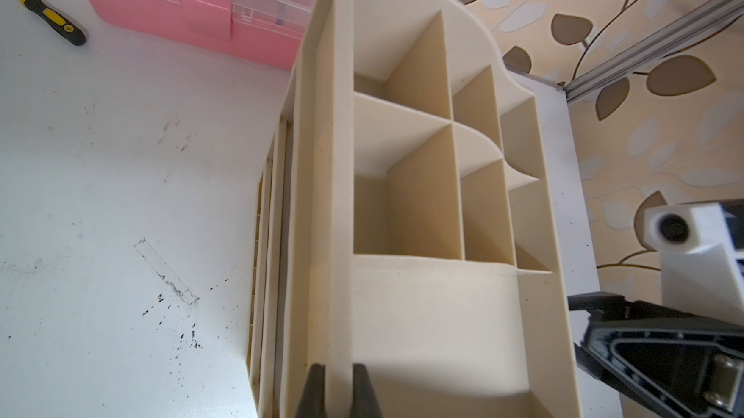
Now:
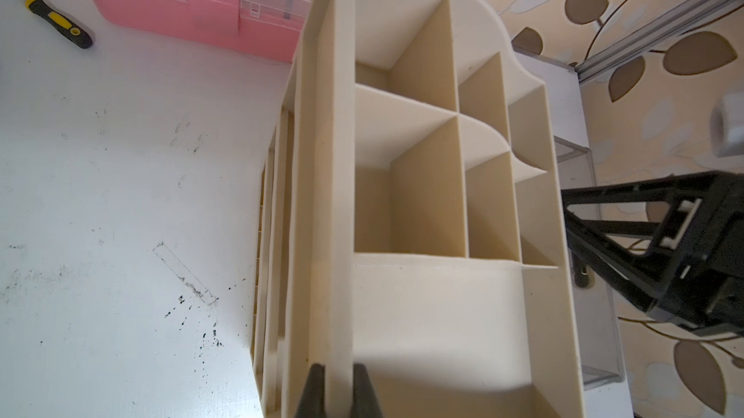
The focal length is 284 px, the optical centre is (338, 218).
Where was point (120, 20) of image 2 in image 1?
[115, 20]
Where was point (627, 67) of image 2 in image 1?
[612, 88]
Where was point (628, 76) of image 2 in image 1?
[613, 96]
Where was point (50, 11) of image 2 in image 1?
[45, 8]
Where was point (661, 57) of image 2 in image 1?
[644, 78]
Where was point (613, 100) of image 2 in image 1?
[600, 119]
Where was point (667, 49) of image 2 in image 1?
[650, 71]
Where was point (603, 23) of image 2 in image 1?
[588, 44]
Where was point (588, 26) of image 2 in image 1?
[574, 47]
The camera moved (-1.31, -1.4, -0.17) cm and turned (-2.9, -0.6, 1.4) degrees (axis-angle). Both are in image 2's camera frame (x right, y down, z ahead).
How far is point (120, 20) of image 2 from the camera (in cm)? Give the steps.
Same point in image 1: (115, 20)
Lens distortion: small, but non-square pixels can throw off triangulation
Depth by eye ~ 32.4 cm
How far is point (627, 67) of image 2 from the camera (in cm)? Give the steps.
Same point in image 1: (612, 88)
Lens distortion: small, but non-square pixels can throw off triangulation
Depth by eye ~ 64.3 cm
